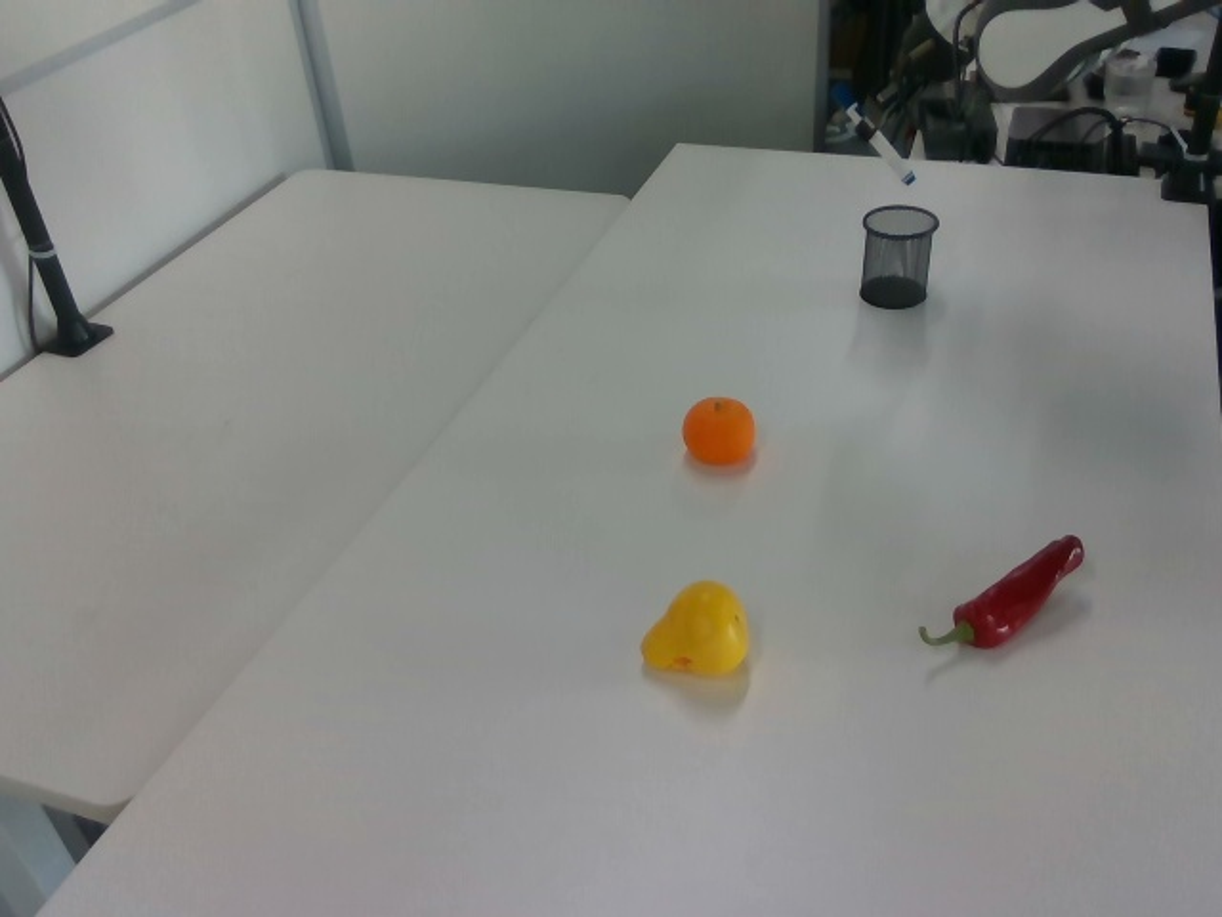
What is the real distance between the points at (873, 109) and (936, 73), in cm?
7.8
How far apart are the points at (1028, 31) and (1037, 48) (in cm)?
1.7
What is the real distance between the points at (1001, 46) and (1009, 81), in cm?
3.1
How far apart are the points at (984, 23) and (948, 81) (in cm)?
18.0
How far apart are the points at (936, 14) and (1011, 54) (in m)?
0.16
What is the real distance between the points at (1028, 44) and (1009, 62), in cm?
2.2
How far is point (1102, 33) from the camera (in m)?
0.99
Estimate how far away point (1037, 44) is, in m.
1.02
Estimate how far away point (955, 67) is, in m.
1.21
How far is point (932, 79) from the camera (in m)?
1.23
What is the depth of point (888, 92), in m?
1.25
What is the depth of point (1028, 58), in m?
1.03
